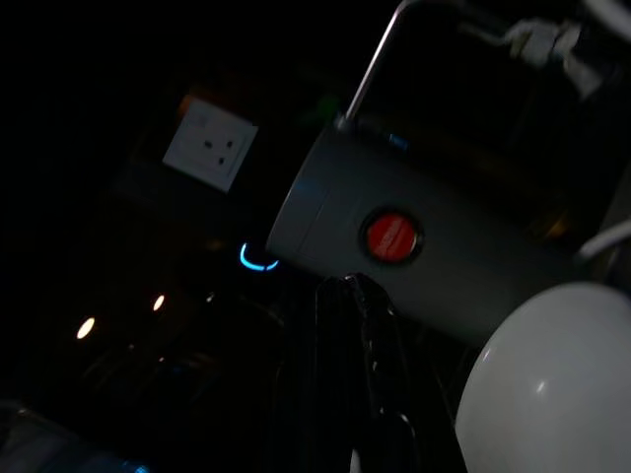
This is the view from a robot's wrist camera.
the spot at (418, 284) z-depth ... 0.342 m
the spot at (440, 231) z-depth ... 0.346 m
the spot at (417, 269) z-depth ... 0.339 m
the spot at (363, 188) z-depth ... 0.341 m
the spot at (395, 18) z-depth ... 0.279 m
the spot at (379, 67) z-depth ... 0.308 m
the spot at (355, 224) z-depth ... 0.338 m
